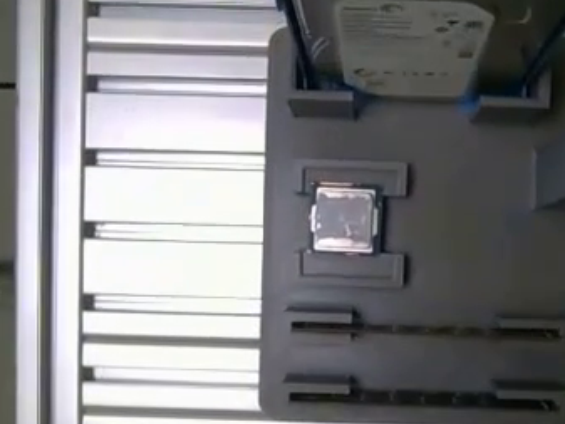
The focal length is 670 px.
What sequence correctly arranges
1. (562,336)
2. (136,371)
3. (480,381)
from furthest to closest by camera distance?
(136,371) → (480,381) → (562,336)

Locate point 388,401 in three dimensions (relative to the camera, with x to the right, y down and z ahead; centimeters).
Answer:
(5.6, 10.1, 34.1)

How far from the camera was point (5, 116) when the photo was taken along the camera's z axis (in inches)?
50.31

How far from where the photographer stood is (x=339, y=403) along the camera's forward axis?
1.087 feet

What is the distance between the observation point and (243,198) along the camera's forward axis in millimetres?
367

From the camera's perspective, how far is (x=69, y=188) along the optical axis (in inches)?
14.94

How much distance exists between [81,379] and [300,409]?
0.123 m

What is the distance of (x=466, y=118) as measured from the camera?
34.6 cm

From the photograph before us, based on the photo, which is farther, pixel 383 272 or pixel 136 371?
pixel 136 371

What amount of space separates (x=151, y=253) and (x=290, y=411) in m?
0.114

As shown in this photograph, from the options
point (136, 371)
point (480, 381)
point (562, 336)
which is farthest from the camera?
point (136, 371)

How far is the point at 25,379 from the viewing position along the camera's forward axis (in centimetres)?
37.2

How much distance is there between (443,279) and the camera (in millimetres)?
342

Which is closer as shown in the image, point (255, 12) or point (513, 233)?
point (513, 233)

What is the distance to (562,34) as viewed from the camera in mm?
252

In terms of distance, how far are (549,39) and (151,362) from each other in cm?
25.6

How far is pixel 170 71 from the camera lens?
0.378 meters

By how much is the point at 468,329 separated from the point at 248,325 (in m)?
0.118

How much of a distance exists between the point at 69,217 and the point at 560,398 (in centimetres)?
27.7

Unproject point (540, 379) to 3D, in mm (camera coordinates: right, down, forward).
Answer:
(137, 88, 331)

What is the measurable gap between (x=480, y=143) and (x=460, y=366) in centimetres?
11.8

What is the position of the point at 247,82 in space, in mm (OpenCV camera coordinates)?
(-18, -68, 372)
